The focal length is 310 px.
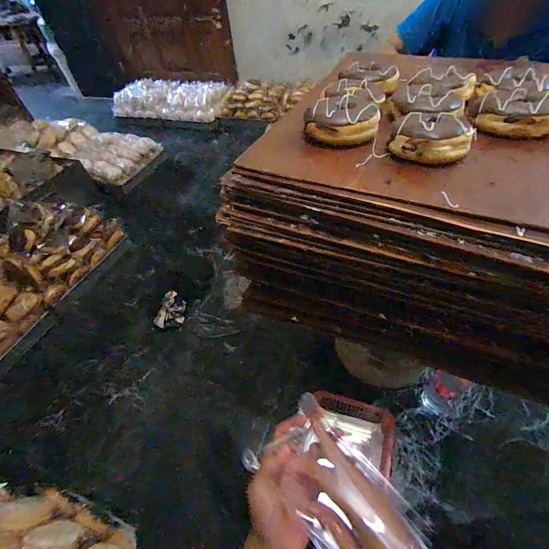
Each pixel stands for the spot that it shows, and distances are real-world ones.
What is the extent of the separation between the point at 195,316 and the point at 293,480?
2.661 ft

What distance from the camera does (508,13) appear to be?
0.826m

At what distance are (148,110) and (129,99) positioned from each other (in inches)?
7.67

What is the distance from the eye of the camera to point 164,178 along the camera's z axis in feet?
5.891

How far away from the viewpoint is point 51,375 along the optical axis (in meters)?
1.035

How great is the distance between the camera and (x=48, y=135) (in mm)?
1866

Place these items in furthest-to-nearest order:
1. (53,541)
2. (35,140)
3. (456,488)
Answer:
(35,140), (456,488), (53,541)

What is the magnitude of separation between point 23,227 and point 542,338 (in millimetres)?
1541

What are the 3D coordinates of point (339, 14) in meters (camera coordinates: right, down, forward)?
(0.363, -1.458, 1.734)

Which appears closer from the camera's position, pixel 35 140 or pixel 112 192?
pixel 112 192

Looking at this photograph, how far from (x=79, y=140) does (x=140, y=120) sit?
50.6cm

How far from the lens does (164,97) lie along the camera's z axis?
2.188 m

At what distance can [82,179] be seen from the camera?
1617mm

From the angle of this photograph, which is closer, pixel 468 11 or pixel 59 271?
pixel 468 11

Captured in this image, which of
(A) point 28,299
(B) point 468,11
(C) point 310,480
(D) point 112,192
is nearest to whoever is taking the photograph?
(C) point 310,480

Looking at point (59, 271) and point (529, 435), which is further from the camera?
point (59, 271)

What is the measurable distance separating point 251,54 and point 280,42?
0.215m

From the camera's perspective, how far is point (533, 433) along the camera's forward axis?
73.0 cm

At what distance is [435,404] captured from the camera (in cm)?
78.0

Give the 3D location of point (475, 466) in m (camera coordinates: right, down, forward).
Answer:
(0.463, 0.443, 0.711)

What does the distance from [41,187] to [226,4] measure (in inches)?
60.59

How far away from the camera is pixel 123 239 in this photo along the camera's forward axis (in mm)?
1296

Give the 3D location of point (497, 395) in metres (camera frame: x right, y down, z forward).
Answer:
(0.560, 0.305, 0.777)
